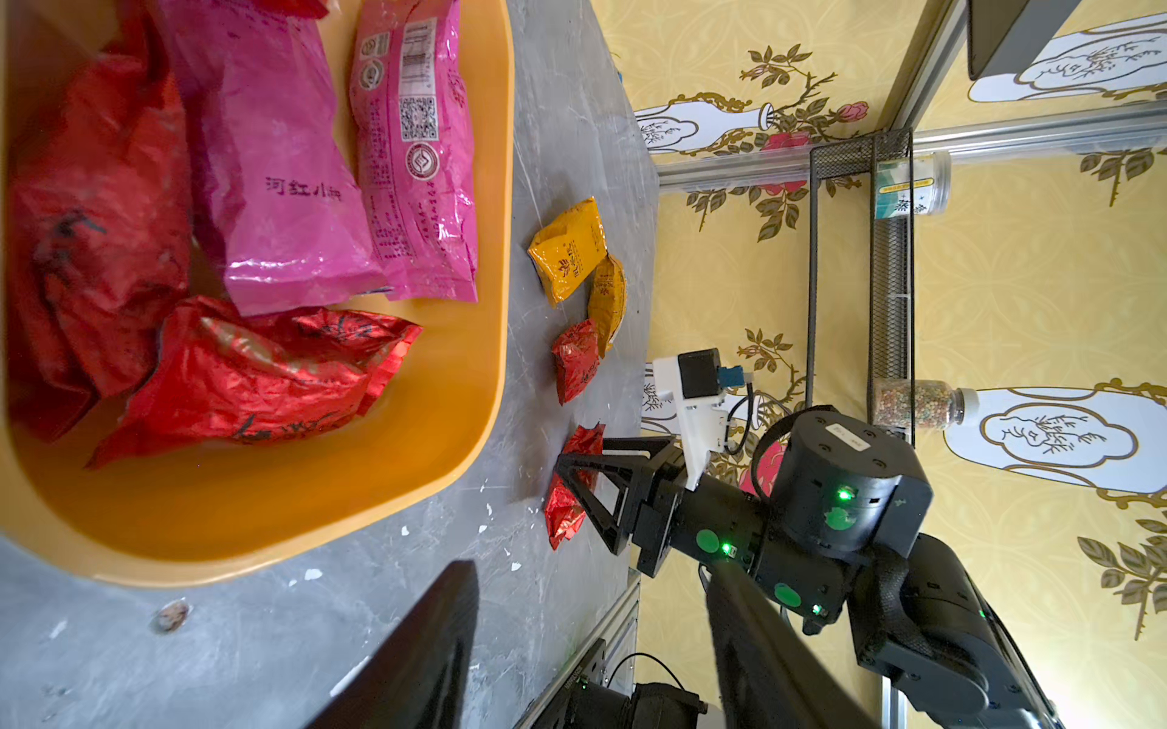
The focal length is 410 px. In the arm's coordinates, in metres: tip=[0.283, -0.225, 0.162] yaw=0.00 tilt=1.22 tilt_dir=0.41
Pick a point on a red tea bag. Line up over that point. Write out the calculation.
Red tea bag: pixel (269, 378)
Going straight down, the gripper lands at: (303, 509)
Gap right in the picture ≈ 0.000 m
Gap up in the picture ≈ 0.039 m
Picture right, in the arm's axes = (cos(yaw), sin(yaw)) = (cos(0.00), sin(0.00)) = (1.000, 0.000)
Picture up, in the arm's axes = (-sin(yaw), cos(yaw)) = (0.000, 1.000)
Move = gap right · picture right + gap up · picture up = 0.000 · (1.000, 0.000) + 0.039 · (0.000, 1.000) = (0.000, 0.039) m
New position = tip + move = (0.283, -0.225) + (0.000, 0.039) = (0.283, -0.186) m
Length of the move = √(0.000² + 0.039²) = 0.039 m
Lined up before moving (within 0.02 m)? 0.039 ≥ 0.02, so no
